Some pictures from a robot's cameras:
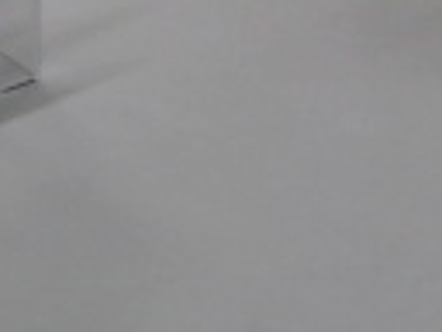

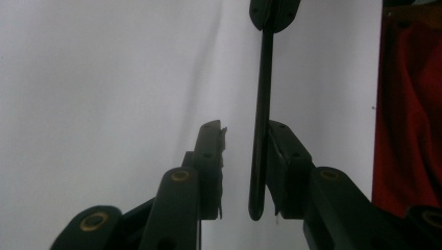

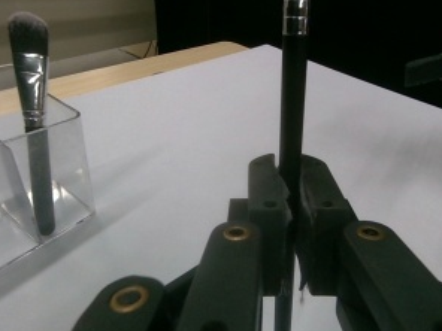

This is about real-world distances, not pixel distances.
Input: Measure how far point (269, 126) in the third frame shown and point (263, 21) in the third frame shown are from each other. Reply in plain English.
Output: A straight line from point (269, 126) in the third frame shown to point (263, 21) in the third frame shown would be 98.8 cm long.
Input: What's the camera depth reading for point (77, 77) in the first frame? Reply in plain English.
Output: Point (77, 77) in the first frame is at a depth of 32.8 cm.
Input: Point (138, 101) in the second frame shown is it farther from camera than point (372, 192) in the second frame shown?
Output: nope
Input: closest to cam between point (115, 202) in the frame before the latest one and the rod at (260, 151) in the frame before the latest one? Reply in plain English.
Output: Of point (115, 202) in the frame before the latest one and the rod at (260, 151) in the frame before the latest one, nearest the camera position is the rod at (260, 151) in the frame before the latest one.
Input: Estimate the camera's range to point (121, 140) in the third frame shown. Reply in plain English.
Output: Relative to the camera, point (121, 140) in the third frame shown sits at a depth of 33.9 cm.
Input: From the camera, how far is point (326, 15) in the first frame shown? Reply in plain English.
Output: Point (326, 15) in the first frame shown lies at roughly 41.3 cm from the camera.
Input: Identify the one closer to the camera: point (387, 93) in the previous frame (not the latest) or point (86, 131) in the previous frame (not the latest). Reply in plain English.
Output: Depth-wise, of point (387, 93) in the previous frame (not the latest) and point (86, 131) in the previous frame (not the latest), the nearer is point (86, 131) in the previous frame (not the latest).
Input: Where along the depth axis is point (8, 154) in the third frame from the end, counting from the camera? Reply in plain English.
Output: Looking through the camera, point (8, 154) in the third frame from the end is about 27.4 cm away.
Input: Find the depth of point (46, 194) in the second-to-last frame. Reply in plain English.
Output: The camera sees point (46, 194) in the second-to-last frame at a depth of 13.9 cm.
